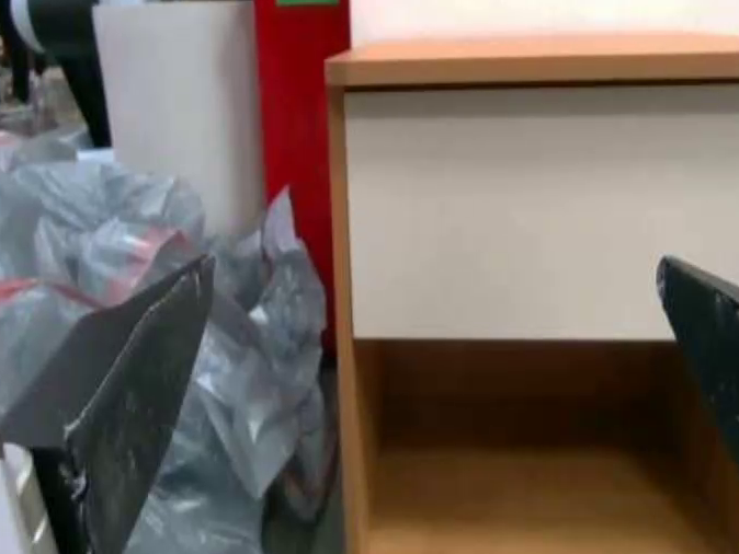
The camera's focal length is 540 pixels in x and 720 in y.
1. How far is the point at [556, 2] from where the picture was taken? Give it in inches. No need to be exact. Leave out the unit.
26
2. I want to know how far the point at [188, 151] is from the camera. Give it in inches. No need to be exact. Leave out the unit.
39
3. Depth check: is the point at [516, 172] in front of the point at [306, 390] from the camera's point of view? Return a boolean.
true
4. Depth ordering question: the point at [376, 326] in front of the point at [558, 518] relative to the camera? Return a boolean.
true
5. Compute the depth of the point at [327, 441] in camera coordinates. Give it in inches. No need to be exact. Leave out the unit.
29
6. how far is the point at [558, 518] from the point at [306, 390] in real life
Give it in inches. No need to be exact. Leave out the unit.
14
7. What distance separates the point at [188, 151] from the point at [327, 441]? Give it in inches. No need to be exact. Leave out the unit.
20
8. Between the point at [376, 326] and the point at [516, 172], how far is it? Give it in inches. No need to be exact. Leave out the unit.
5
